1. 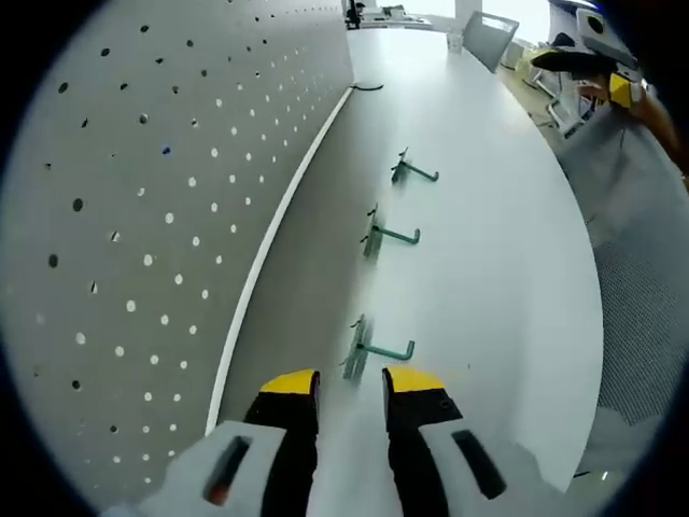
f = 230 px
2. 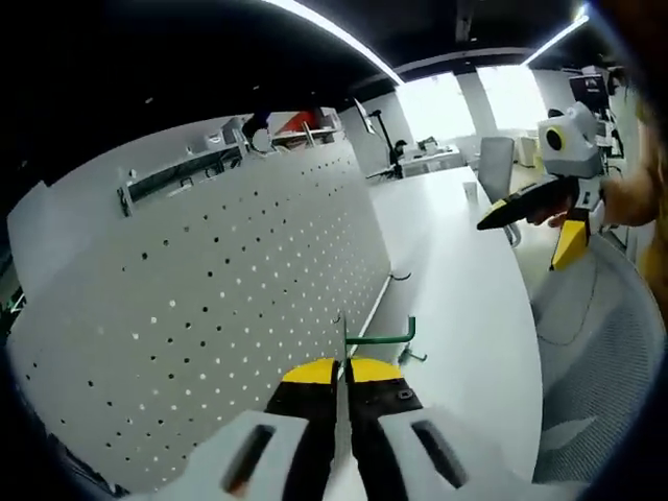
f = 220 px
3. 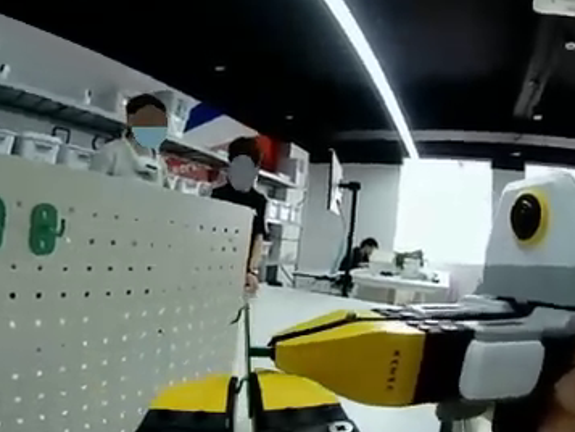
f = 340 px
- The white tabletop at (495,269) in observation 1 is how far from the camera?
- About 160 mm.
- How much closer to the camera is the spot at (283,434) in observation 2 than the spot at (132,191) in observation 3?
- 270 mm.
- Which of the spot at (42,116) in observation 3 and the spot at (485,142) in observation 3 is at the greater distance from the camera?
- The spot at (485,142) in observation 3.
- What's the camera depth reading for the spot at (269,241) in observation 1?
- About 198 mm.
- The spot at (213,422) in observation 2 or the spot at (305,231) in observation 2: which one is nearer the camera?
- The spot at (213,422) in observation 2.
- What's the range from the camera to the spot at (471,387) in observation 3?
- About 91 mm.
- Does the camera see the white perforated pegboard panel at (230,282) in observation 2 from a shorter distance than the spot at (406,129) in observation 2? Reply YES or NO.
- YES.
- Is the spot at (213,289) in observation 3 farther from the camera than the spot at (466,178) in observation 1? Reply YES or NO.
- YES.
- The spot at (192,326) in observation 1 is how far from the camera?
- About 119 mm.
